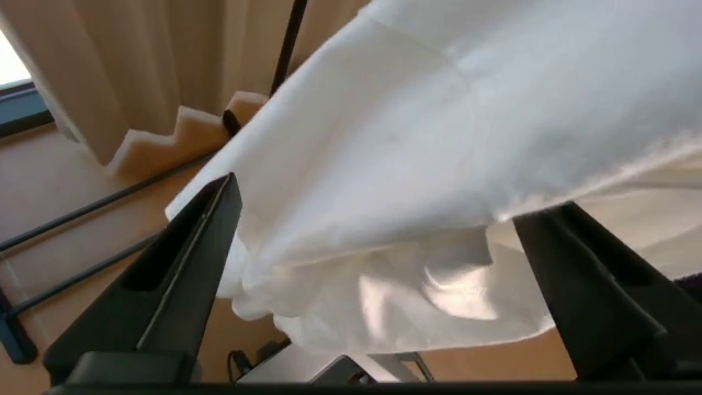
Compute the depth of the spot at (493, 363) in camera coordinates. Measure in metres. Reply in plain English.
Relative to the camera, the spot at (493, 363) sits at a depth of 1.205 m.
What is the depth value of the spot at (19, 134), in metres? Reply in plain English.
The camera is separated from the spot at (19, 134) by 1.007 m.
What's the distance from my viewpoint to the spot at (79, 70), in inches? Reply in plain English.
The camera is separated from the spot at (79, 70) by 29.7 in.
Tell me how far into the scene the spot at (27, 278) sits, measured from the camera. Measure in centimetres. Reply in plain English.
The spot at (27, 278) is at a depth of 92.1 cm.
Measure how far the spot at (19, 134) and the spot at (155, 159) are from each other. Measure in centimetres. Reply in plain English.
Going straight from the spot at (19, 134) to the spot at (155, 159) covers 34.7 cm.
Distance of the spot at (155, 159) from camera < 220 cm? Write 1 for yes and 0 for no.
1
